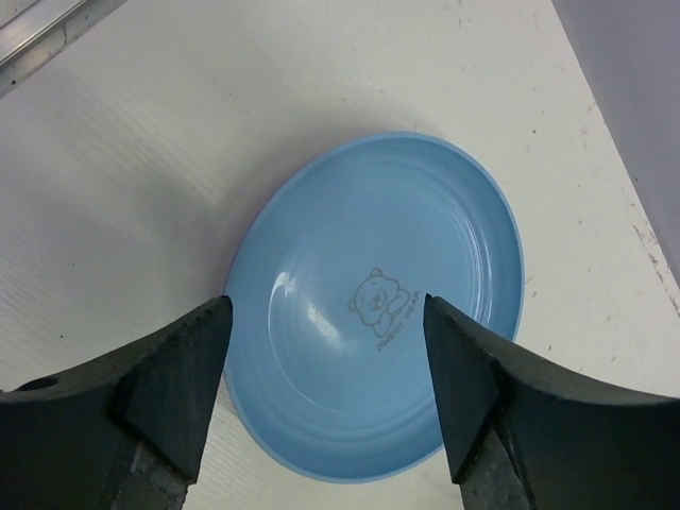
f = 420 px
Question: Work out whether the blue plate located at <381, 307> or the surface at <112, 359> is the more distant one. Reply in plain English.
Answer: Measured from the camera, the farther of the blue plate located at <381, 307> and the surface at <112, 359> is the blue plate located at <381, 307>.

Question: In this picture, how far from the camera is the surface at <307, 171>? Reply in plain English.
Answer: The surface at <307, 171> is at a depth of 198 mm.

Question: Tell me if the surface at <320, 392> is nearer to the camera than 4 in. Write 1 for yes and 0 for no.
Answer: 0

